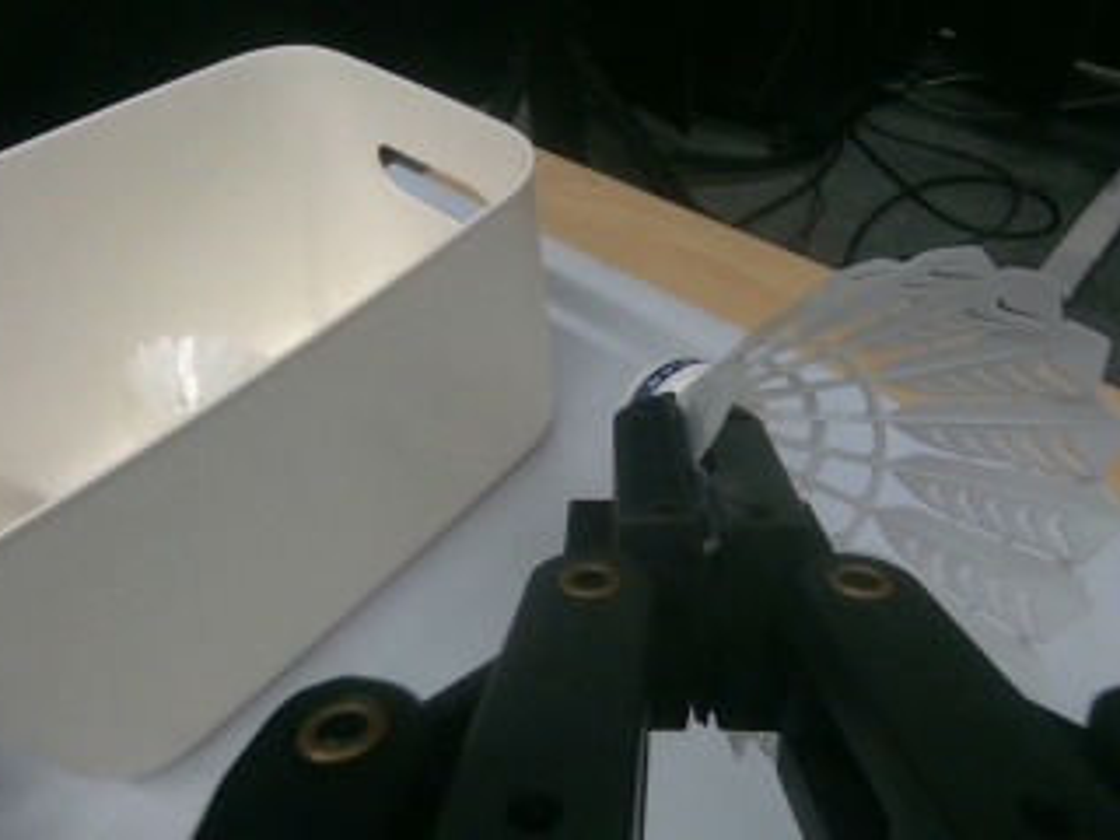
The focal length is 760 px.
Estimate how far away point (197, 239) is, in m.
0.360
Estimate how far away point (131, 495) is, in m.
0.198
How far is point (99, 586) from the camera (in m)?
0.207
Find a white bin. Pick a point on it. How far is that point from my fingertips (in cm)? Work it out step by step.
Where the fingertips would meet: at (664, 463), depth ≈ 11.2 cm
White bin: at (113, 561), depth ≈ 20.6 cm
Ahead = object depth − fingertip depth = 20.6 − 11.2 = 9.4 cm
Right of the fingertips ≈ -14.2 cm
Down from the fingertips ≈ 3.2 cm
Distance = √(ahead² + right² + down²) = √(9.4² + (-14.2)² + 3.2²) = 17.3 cm
